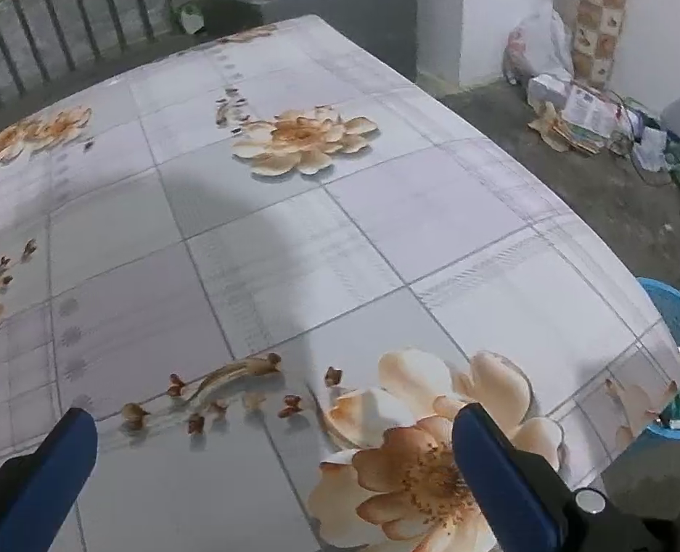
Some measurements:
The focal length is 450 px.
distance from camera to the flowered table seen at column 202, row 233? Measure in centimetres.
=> 27.4 centimetres
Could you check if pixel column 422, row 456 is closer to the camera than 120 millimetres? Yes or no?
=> no
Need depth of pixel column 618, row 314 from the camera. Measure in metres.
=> 0.221 metres
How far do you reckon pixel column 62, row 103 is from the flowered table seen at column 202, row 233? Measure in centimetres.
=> 33.7 centimetres
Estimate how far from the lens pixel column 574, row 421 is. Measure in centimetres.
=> 18.3 centimetres
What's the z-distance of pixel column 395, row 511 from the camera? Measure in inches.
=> 6.4 inches
